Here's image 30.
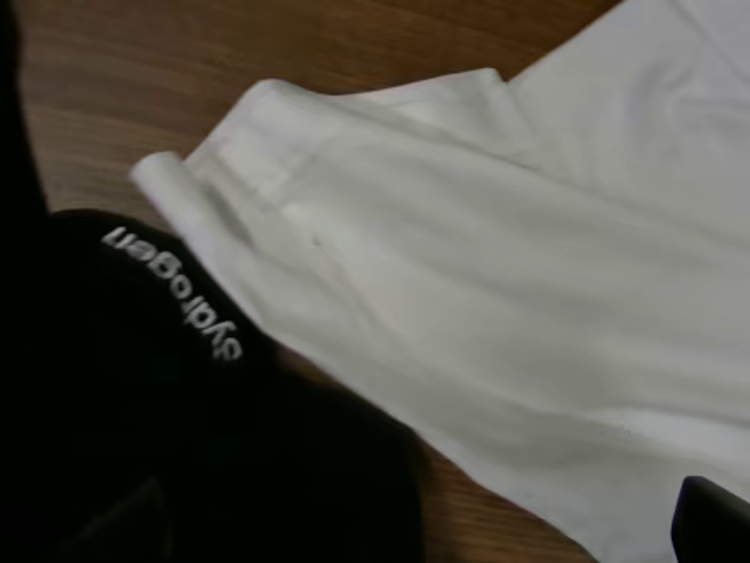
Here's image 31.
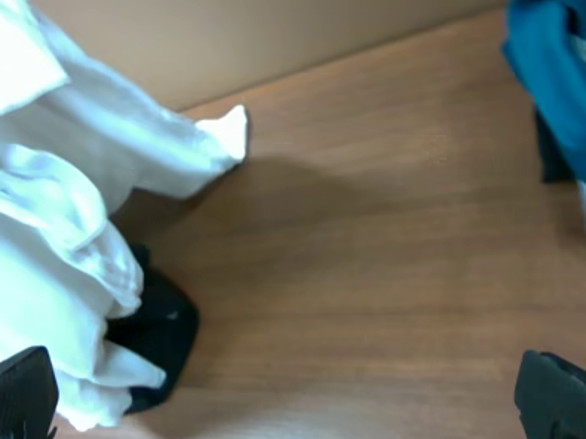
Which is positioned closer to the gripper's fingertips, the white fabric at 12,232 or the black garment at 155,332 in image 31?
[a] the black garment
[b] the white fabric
b
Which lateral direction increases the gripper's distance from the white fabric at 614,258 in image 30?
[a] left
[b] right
a
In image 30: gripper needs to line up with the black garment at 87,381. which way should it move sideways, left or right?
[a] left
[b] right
a
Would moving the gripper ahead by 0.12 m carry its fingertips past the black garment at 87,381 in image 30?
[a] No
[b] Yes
b
